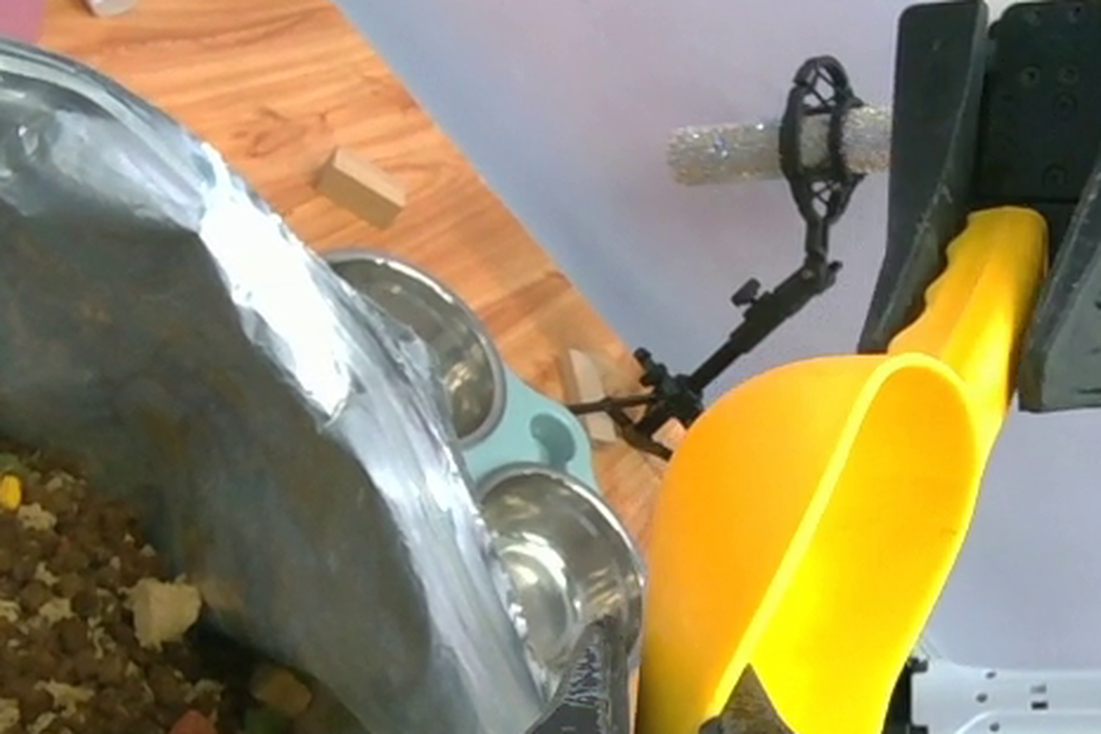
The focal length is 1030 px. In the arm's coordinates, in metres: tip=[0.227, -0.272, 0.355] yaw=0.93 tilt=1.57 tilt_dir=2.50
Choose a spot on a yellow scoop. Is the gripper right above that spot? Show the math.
Yellow scoop: at (829, 465)
Spot straight below the gripper: (667, 643)
Error right in the picture ≈ -0.001 m
Error up in the picture ≈ 0.011 m
Picture right, in the arm's axes = (cos(yaw), sin(yaw)) = (cos(0.93), sin(0.93)) = (0.598, 0.802)
Picture up, in the arm's axes = (-sin(yaw), cos(yaw)) = (-0.802, 0.598)
Move = error right × picture right + error up × picture up = -0.001 × (0.598, 0.802) + 0.011 × (-0.802, 0.598) = (-0.009, 0.006) m
Target = tip + move = (0.227, -0.272) + (-0.009, 0.006) = (0.218, -0.266) m
Length of the move = √((-0.009)² + 0.006²) = 0.011 m
Lined up (within 0.02 m)? 0.011 < 0.02, so yes
